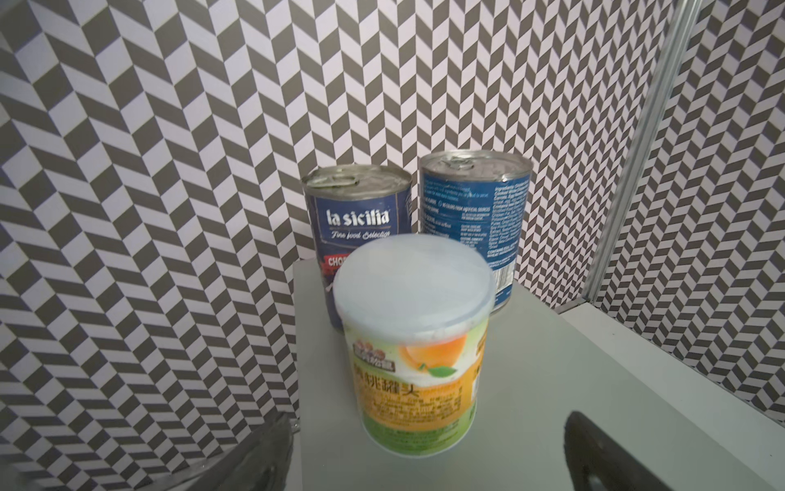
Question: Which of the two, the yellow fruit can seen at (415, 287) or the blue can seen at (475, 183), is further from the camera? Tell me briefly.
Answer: The blue can sits farther back.

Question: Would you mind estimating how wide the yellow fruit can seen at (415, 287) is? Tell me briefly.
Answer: I'd put it at 64 mm.

